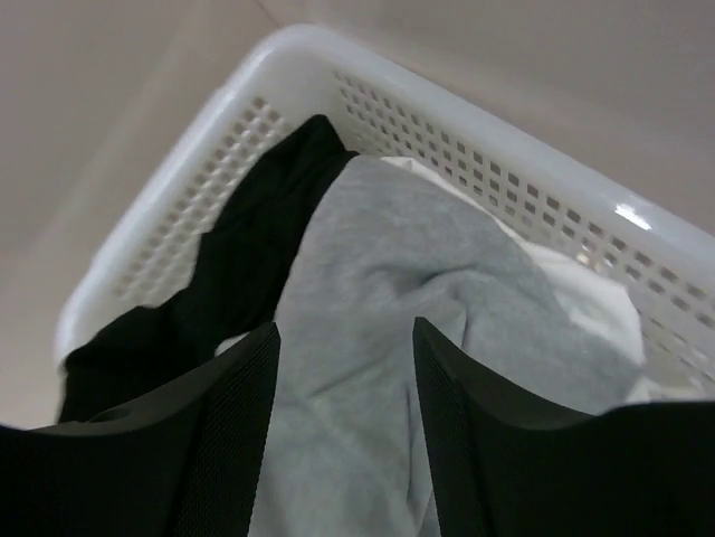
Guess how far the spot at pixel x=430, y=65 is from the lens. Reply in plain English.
Around 212mm.
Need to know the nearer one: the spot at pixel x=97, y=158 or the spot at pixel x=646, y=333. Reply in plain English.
It looks like the spot at pixel x=646, y=333 is nearer.
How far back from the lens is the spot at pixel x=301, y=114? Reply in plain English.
It's 301mm away.
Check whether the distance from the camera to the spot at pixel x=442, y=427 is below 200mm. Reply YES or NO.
YES
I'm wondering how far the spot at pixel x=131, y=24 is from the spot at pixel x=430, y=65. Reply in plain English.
Around 168mm, point to point.
